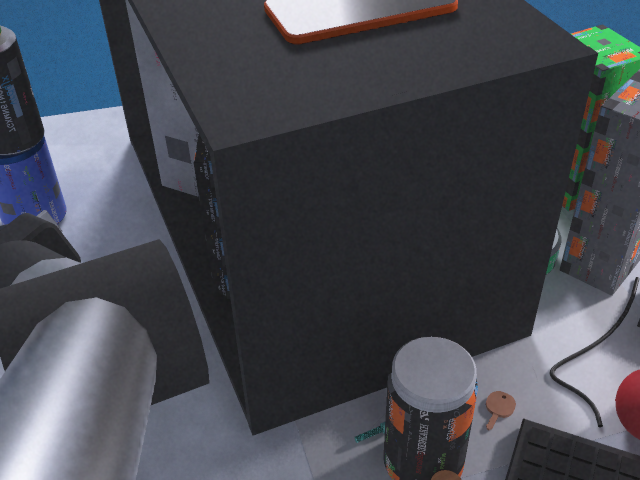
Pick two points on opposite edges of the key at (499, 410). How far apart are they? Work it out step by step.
Physical span ≈ 2.3 cm
Edge pixels: (488, 410), (513, 410)
Apparent span = 513 − 488 = 25 px
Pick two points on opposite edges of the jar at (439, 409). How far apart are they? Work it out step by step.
Physical span ≈ 6.6 cm
Edge pixels: (386, 406), (473, 411)
Apparent span = √((473 − 386)² + (411 − 406)²) = 87 px
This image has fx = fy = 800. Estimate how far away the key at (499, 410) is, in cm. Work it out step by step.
Distance = focal length × physical span / apparent span = 800 × 2.3 / 25 = 73.6 cm
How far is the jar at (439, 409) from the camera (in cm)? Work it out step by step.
Distance = focal length × physical span / apparent span = 800 × 6.6 / 87 = 60.7 cm
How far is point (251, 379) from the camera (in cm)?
66.3
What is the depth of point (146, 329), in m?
0.44
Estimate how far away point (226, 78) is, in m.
0.57
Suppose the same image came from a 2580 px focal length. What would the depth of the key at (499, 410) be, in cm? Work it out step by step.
Distance = focal length × physical span / apparent span = 2580 × 2.3 / 25 = 237.4 cm
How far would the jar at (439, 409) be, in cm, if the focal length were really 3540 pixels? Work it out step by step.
Distance = focal length × physical span / apparent span = 3540 × 6.6 / 87 = 268.6 cm
